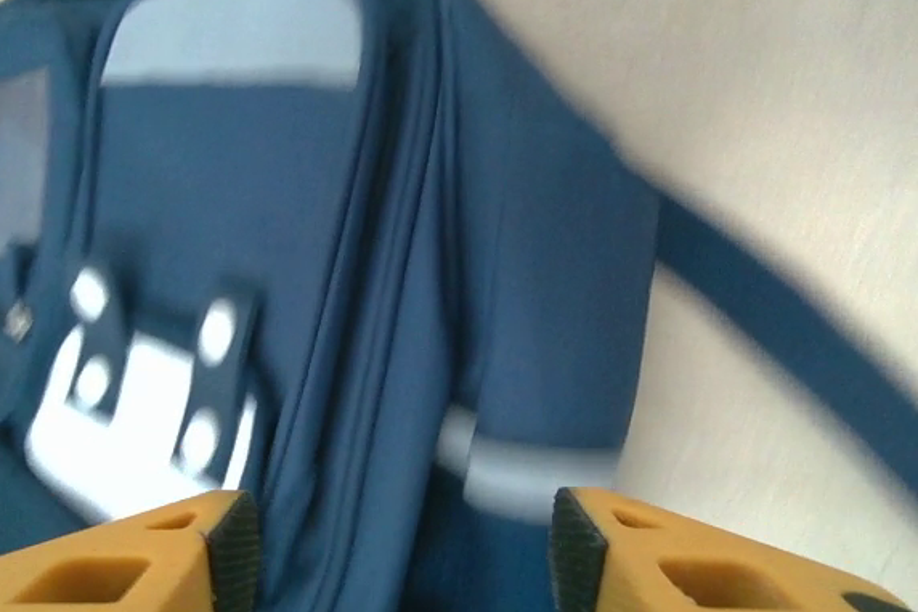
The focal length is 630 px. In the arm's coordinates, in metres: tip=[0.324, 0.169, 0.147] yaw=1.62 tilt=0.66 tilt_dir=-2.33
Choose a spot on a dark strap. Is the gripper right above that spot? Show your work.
Dark strap: at (790, 326)
Spot straight below the gripper: (537, 429)
Offset right in the picture ≈ 0.055 m
Offset up in the picture ≈ 0.021 m
Picture right, in the arm's axes = (cos(yaw), sin(yaw)) = (cos(1.62), sin(1.62)) = (-0.049, 0.999)
Picture up, in the arm's axes = (-sin(yaw), cos(yaw)) = (-0.999, -0.049)
Move = offset right × picture right + offset up × picture up = 0.055 × (-0.049, 0.999) + 0.021 × (-0.999, -0.049) = (-0.024, 0.054) m
New position = tip + move = (0.324, 0.169) + (-0.024, 0.054) = (0.300, 0.223) m
Length of the move = √((-0.024)² + 0.054²) = 0.059 m
Lined up (within 0.02 m)? 0.059 ≥ 0.02, so no
